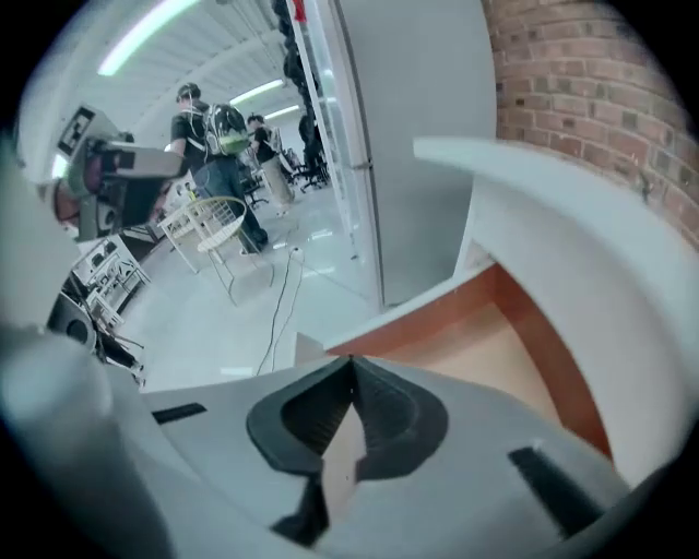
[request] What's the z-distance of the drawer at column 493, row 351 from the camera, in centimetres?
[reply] 18.5
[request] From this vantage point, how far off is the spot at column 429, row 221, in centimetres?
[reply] 57.3
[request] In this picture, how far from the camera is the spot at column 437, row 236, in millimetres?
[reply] 625
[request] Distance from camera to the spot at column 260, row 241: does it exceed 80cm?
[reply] yes
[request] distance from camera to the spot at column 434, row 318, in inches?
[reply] 8.4
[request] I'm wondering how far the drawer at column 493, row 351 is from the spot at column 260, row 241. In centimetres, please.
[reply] 225.0
